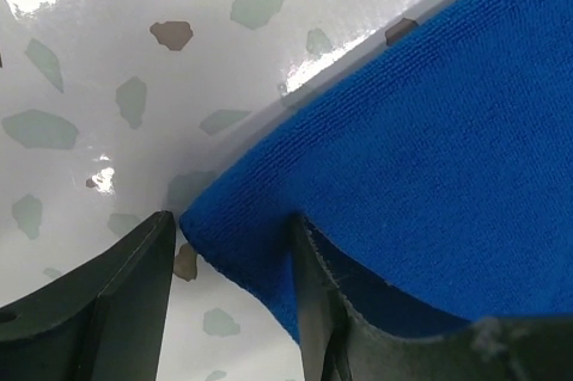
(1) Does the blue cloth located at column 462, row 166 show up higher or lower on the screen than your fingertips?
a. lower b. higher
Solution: b
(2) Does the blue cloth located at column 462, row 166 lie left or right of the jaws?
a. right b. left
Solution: a
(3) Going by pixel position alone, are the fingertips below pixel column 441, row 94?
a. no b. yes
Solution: b
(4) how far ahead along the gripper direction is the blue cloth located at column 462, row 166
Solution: 13 millimetres
